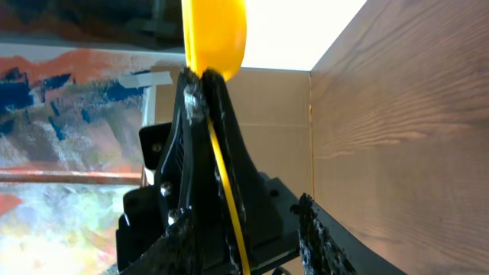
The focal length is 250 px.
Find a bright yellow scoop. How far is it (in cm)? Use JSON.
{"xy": [215, 17], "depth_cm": 10.6}
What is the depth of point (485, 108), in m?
0.311
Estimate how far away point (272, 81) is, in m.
0.934
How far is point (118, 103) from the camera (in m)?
0.873
